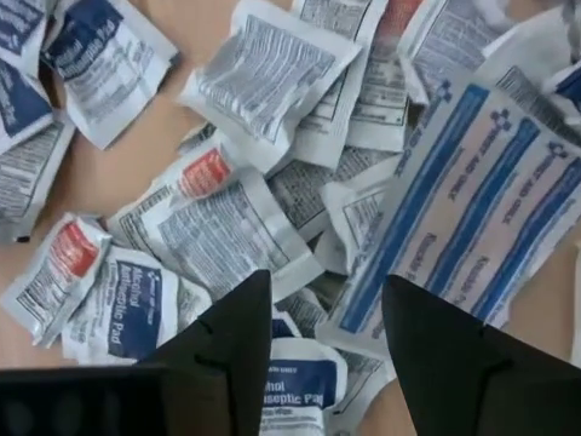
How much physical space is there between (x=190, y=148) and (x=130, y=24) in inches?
2.01

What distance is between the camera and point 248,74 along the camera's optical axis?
13.0 centimetres

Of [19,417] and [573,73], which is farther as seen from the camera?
[573,73]

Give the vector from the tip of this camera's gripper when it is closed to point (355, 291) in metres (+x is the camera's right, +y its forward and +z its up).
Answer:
(0.009, 0.015, -0.003)

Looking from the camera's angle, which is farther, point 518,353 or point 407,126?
point 407,126

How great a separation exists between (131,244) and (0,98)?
72 mm

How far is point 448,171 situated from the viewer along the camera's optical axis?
11.7 centimetres

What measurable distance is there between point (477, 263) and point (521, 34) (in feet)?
0.233

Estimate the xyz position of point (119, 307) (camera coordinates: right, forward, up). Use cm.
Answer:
(-6.3, 14.4, -3.3)

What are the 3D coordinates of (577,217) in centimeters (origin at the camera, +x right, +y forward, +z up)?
(8.9, 11.9, 0.0)

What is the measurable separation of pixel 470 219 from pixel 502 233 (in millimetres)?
12

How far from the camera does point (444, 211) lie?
0.119 meters

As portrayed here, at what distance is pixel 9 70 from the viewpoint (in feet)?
0.471

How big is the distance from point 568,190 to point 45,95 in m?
0.180

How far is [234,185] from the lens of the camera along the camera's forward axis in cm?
13.3

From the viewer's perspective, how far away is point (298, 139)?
12.8 cm

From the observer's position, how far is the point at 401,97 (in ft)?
0.413

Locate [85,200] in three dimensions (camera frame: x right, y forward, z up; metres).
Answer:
(-0.077, 0.148, 0.007)

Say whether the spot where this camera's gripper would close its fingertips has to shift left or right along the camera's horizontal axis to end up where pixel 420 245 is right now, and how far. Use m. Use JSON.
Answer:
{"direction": "right", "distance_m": 0.029}

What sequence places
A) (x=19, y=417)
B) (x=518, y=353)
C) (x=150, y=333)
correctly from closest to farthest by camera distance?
(x=19, y=417) < (x=518, y=353) < (x=150, y=333)

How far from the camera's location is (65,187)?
149 millimetres

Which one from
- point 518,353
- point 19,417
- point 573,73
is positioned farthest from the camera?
point 573,73

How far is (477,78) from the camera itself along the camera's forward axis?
0.370ft

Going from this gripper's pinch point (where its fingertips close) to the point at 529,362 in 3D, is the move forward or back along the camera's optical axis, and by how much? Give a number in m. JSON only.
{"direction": "back", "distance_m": 0.049}

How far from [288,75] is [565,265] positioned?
11.0 cm

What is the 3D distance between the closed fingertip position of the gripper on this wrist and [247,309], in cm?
3.5
